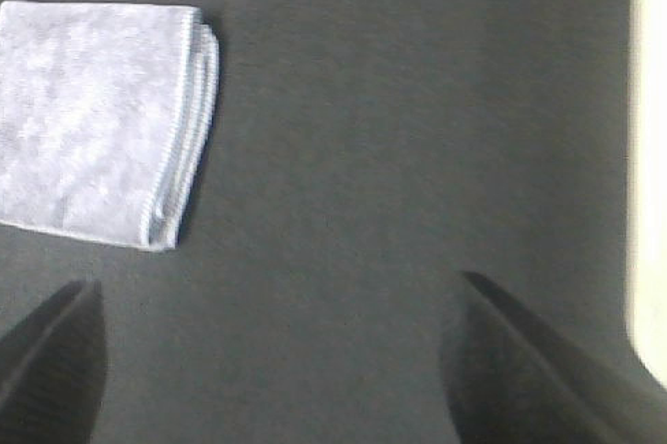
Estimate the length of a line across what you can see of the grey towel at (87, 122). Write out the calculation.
Real span ≈ 16.0 cm
Opposite edges: (64, 236), (111, 4)
Apparent span = √((111 − 64)² + (236 − 4)²) = 237 px
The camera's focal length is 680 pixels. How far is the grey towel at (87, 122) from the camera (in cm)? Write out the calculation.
Distance from the camera = focal length × real span / apparent span = 680 × 16.0 / 237 = 45.9 cm
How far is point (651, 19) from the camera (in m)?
0.40
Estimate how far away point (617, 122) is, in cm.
38.8
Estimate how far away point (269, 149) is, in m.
0.44
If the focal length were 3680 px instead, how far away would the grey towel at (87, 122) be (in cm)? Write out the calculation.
Distance from the camera = focal length × real span / apparent span = 3680 × 16.0 / 237 = 248.4 cm
